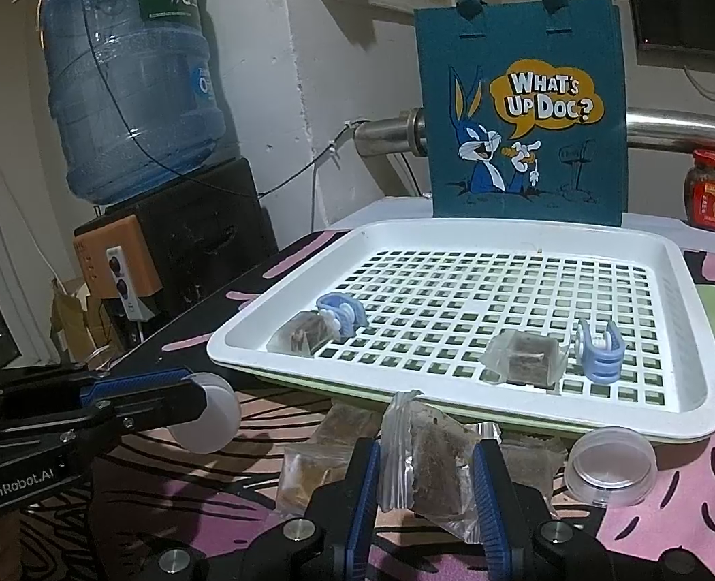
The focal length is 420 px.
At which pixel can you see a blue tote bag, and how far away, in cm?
(523, 111), 45.4 cm

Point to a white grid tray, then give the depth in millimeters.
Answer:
(703, 362), 153 millimeters

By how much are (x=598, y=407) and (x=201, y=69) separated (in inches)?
24.23

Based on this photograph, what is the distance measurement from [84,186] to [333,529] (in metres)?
0.585

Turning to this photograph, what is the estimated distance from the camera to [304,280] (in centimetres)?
35.8

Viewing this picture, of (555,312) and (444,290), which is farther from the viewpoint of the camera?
(444,290)

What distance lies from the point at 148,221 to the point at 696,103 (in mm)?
1661

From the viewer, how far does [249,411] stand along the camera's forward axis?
0.848 feet

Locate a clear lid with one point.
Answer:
(610, 465)

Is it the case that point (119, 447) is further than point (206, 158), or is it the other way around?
point (206, 158)

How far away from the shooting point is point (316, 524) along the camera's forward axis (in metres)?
0.076

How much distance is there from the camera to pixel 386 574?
0.139 m

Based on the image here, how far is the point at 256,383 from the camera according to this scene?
0.944 ft

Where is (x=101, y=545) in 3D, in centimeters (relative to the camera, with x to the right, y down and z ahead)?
(-15.3, 13.4, 17.1)

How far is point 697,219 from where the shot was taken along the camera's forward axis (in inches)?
15.50

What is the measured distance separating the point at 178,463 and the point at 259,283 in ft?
0.840

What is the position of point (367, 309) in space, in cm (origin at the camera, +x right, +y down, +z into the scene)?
(0.8, 1.5, 32.3)

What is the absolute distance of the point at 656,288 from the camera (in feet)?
0.875

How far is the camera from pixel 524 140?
1.533 feet
